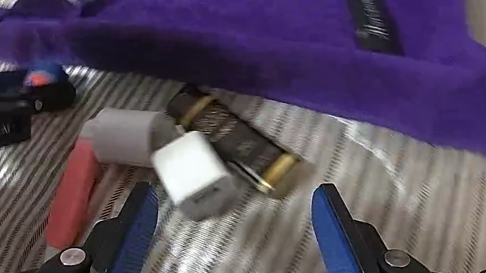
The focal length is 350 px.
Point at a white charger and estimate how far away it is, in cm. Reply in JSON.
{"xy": [192, 171], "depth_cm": 14.6}
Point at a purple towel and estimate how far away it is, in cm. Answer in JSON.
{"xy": [239, 4], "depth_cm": 23.6}
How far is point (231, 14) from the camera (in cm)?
23.1
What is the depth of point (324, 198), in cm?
10.5
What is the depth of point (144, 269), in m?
0.144
